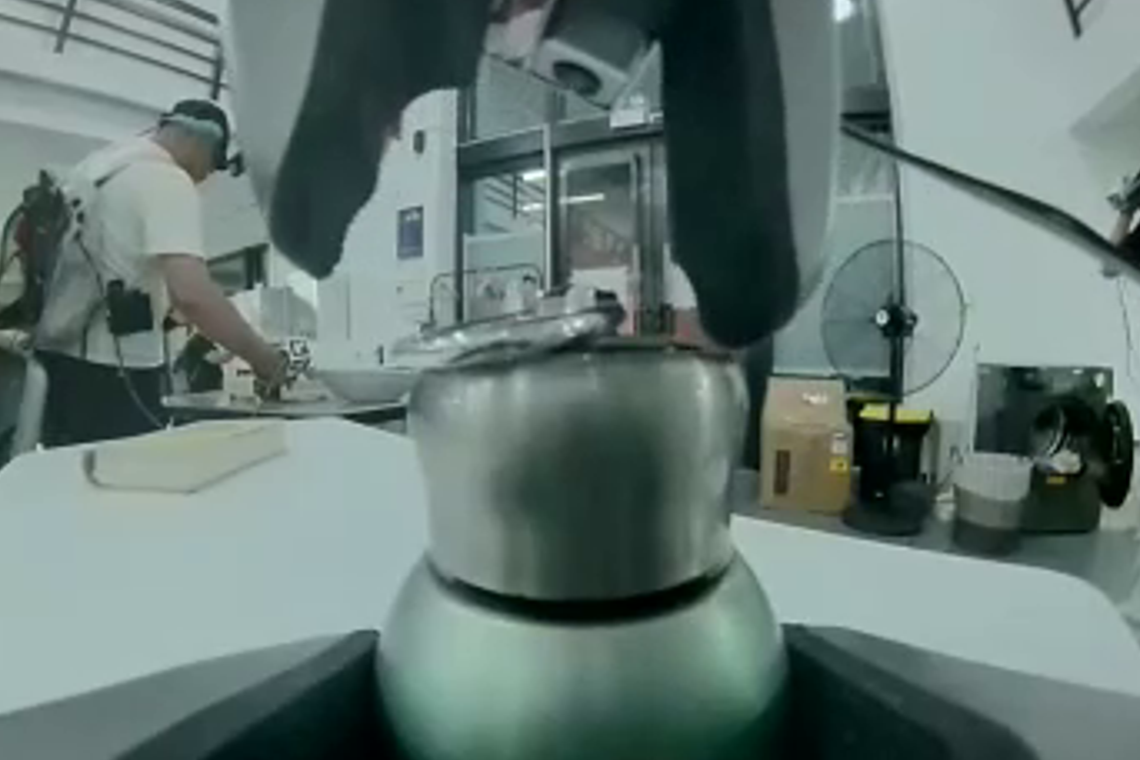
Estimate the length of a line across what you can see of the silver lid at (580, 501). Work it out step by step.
True span ≈ 3.4 cm
Edges: (571, 349), (586, 602)
Span in the image = √((586 - 571)² + (602 - 349)²) = 253 px
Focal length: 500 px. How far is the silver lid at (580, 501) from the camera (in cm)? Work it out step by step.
Distance = focal length × true span / span in the image = 500 × 3.4 / 253 = 6.7 cm
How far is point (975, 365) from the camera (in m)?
2.453
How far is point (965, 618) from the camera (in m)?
0.203
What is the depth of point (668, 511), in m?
0.066
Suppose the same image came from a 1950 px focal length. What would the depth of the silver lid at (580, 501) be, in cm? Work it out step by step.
Distance = focal length × true span / span in the image = 1950 × 3.4 / 253 = 26.2 cm
